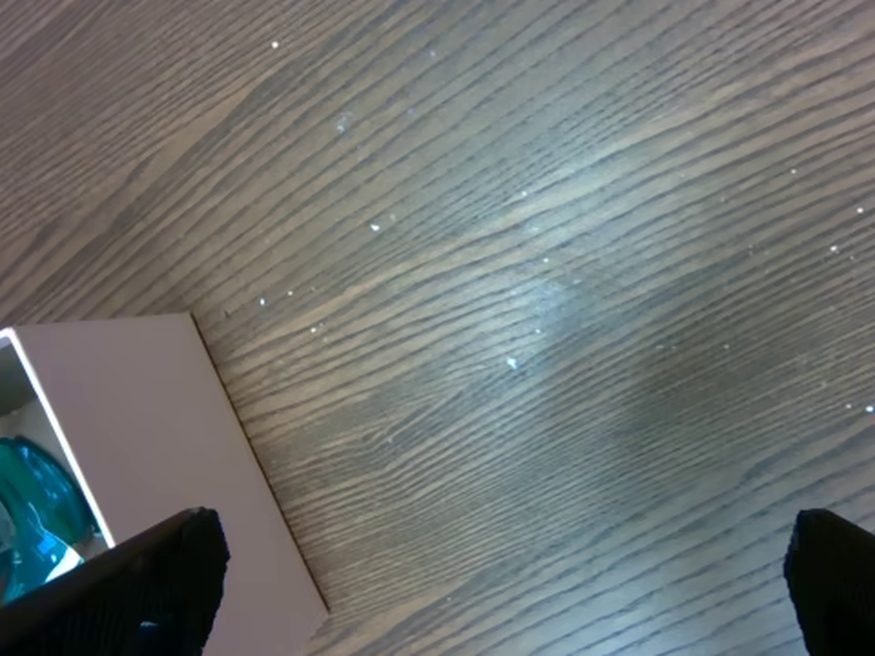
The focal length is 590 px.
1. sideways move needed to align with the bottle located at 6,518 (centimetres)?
left 26.1
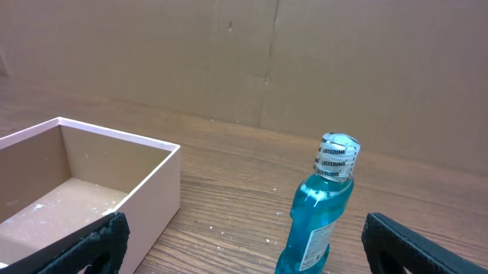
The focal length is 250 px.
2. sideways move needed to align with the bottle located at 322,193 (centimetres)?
right 6.7
